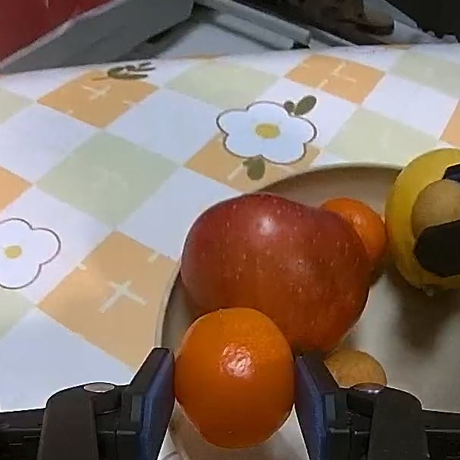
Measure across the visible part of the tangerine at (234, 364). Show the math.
True size: about 4.1 cm
Edge pixels: (234, 308), (234, 449)
Size in the image = 449 - 308 = 141 px
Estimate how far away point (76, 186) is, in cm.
28.2
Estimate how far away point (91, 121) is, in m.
0.317
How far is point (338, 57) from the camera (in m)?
0.387
